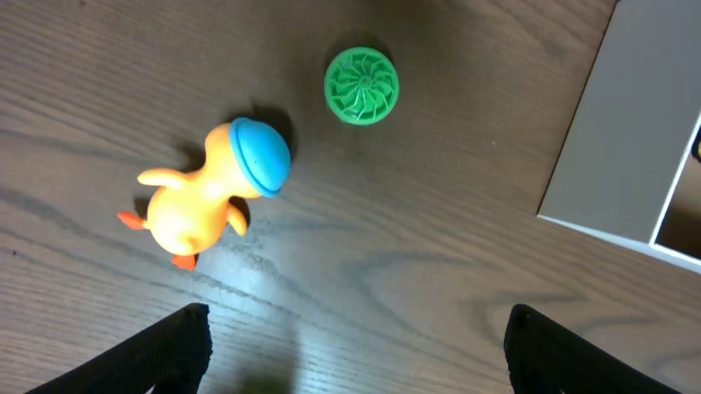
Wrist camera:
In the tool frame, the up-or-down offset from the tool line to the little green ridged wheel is 3.7 centimeters up.
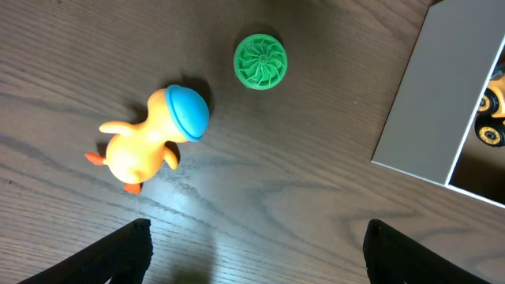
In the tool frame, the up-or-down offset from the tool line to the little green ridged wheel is 3.6 centimeters up.
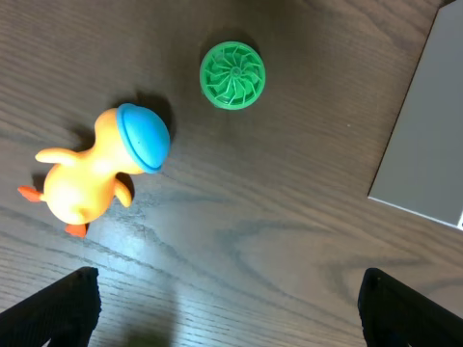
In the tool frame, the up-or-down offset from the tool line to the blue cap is 0.5 centimeters up.
